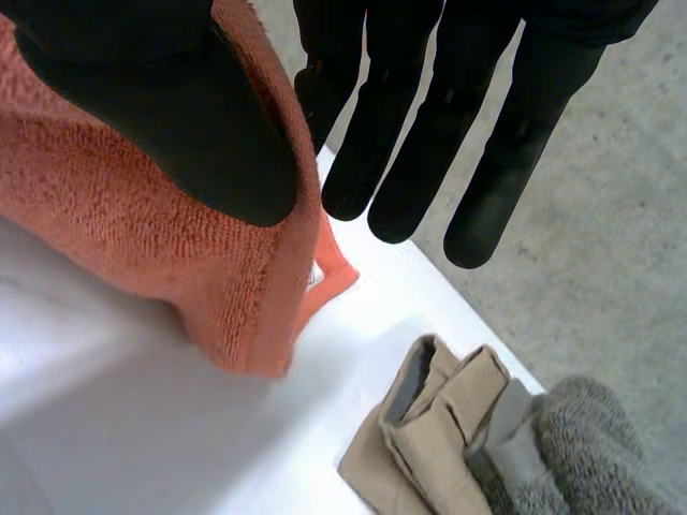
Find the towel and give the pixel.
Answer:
(107, 204)

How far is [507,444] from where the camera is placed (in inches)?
7.89

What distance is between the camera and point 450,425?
225 millimetres

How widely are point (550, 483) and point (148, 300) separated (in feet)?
0.695

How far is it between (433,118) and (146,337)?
164 mm

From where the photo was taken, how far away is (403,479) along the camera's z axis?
0.715 ft

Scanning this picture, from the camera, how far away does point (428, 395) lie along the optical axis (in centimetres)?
28.5

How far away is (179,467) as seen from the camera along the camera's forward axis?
173mm

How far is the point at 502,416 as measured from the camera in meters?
0.277

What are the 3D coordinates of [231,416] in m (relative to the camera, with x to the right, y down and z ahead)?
(-0.053, 0.080, 0.206)

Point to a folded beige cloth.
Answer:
(440, 429)

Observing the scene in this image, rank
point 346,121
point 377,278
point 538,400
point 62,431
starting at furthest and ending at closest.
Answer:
point 346,121, point 377,278, point 538,400, point 62,431

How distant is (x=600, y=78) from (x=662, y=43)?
66 millimetres

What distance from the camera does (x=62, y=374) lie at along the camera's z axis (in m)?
0.166

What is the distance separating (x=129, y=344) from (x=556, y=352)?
563mm

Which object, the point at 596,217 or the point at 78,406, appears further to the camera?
the point at 596,217

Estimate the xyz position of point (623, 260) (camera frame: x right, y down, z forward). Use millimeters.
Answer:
(358, 8, 530)

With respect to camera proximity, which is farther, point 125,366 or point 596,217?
point 596,217

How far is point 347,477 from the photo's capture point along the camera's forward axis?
226mm
